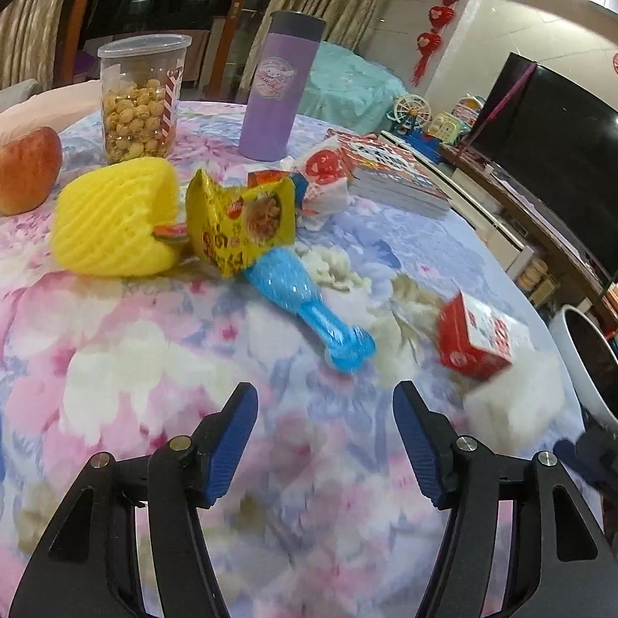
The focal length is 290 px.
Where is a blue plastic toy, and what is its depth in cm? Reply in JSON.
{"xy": [279, 275], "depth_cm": 16.7}
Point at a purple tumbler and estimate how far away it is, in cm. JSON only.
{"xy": [269, 123], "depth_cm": 27.6}
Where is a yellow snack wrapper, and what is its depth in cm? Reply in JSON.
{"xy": [232, 226], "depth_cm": 14.1}
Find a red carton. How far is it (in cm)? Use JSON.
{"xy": [480, 340], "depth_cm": 17.3}
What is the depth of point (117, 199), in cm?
10.8
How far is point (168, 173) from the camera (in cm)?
13.3
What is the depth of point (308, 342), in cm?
16.5
